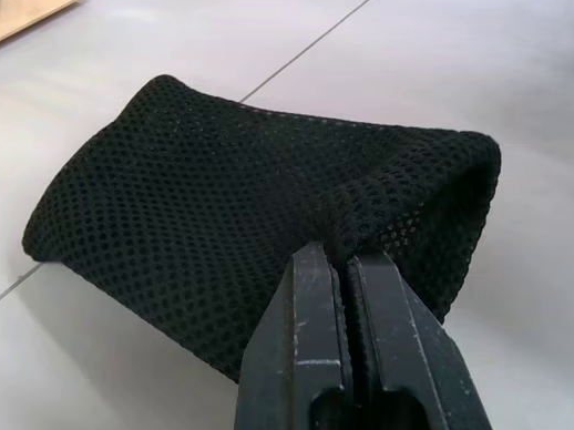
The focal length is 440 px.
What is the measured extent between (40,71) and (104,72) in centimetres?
4.0

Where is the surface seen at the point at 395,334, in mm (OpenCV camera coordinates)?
(16, 17, 63)

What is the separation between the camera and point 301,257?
79 millimetres

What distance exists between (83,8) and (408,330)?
32.0 centimetres

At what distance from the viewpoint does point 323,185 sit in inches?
5.53

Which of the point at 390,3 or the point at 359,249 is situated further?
the point at 390,3

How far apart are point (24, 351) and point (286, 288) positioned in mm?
113

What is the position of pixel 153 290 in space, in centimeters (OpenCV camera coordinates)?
(-3.8, 2.2, 12.5)

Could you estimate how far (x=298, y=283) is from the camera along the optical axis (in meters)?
0.072

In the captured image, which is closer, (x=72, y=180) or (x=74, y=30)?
(x=72, y=180)

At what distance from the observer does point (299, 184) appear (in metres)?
0.145

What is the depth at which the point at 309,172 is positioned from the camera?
0.480 ft

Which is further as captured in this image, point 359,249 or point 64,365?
point 64,365

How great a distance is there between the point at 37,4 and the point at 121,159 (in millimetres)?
174

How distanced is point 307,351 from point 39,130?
209mm

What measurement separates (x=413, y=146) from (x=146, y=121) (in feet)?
0.363

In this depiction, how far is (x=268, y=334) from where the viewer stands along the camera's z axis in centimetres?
6.5

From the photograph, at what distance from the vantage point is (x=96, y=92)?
234mm

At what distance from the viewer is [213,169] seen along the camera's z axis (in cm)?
16.1

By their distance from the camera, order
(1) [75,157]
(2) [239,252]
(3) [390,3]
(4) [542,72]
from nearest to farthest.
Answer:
(2) [239,252] < (1) [75,157] < (4) [542,72] < (3) [390,3]

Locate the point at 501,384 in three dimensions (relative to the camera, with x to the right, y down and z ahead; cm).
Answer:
(5.9, 4.7, 11.9)

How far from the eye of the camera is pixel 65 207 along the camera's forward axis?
0.495 ft

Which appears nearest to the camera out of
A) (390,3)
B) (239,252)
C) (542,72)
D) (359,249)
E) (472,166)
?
(359,249)
